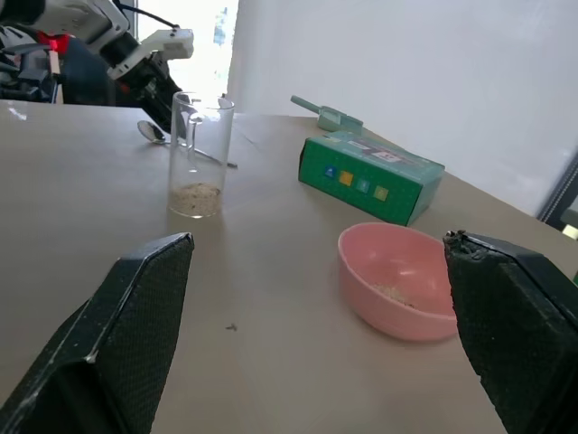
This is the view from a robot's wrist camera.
Hey, which is nearer the camera, pixel column 152, row 411 or pixel column 300, row 132? Pixel column 152, row 411.
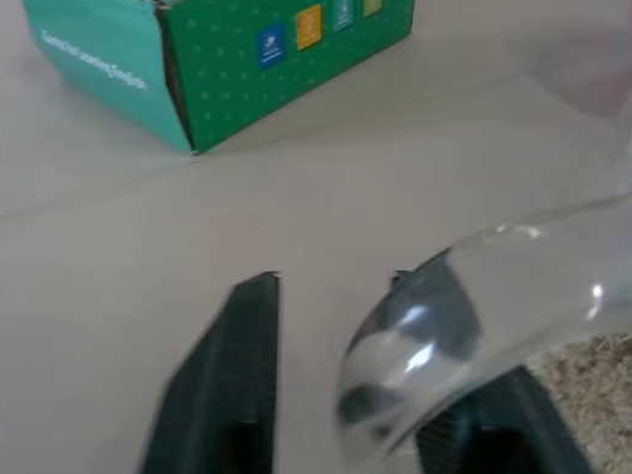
Hey, which is nearer the camera, pixel column 171, row 115 or pixel column 314, row 100? Pixel column 171, row 115.
